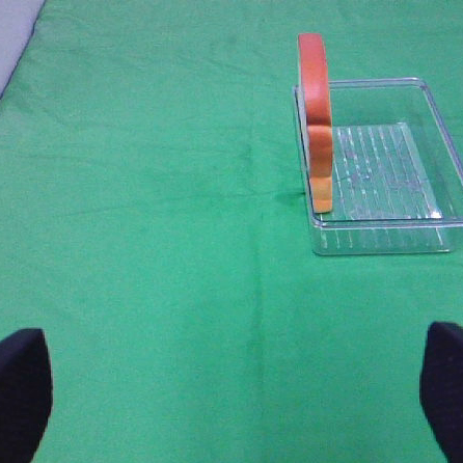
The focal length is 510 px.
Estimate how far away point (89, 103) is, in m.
0.596
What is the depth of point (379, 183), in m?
0.497
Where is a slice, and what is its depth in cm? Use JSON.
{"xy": [314, 72], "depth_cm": 39.9}
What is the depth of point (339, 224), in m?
0.412
